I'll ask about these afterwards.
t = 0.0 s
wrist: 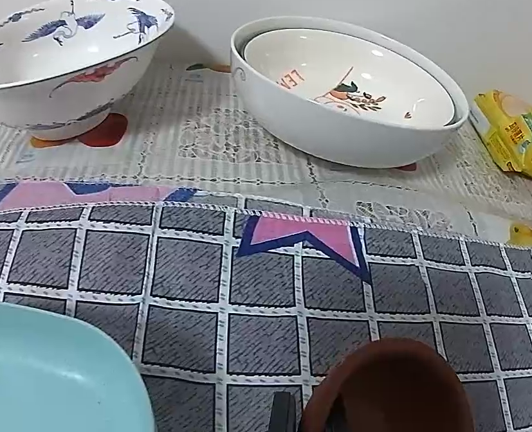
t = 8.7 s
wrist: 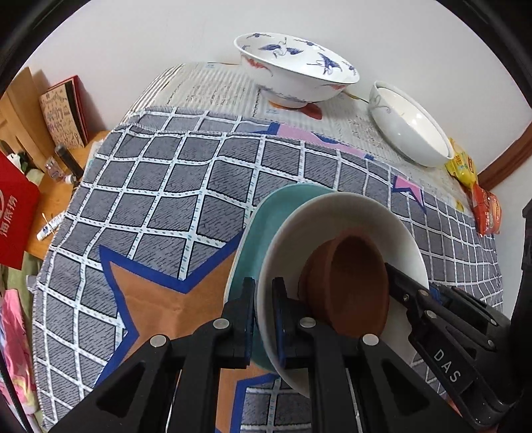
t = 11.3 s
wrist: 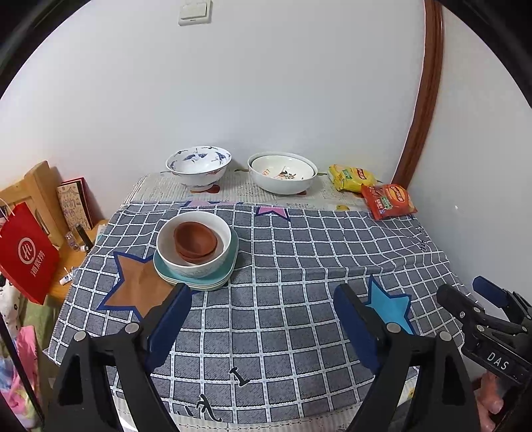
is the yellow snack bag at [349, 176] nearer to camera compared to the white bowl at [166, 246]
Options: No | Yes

No

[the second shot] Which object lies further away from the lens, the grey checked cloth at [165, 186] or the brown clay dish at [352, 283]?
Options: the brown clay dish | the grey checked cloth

the grey checked cloth

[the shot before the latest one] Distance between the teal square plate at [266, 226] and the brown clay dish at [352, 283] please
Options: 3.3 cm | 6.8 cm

6.8 cm

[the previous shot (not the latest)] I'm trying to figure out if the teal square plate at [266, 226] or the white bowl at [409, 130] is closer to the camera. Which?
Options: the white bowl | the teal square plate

the teal square plate

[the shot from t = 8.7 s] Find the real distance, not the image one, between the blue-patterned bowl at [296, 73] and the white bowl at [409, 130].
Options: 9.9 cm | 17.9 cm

17.9 cm

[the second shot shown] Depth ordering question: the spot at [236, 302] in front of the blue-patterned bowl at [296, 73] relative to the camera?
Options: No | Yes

Yes

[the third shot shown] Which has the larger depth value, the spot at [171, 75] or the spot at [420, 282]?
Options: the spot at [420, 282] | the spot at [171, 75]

the spot at [171, 75]

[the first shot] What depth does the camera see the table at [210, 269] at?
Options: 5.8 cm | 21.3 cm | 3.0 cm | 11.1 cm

21.3 cm

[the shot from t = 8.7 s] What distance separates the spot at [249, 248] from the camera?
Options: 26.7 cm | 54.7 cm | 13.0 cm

13.0 cm

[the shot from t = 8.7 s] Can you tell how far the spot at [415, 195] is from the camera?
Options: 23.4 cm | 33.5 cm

23.4 cm

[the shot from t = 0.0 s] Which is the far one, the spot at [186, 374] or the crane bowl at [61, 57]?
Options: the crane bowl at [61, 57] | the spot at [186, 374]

the crane bowl at [61, 57]

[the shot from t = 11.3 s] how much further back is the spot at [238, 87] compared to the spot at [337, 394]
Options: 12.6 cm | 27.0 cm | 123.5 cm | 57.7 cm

27.0 cm

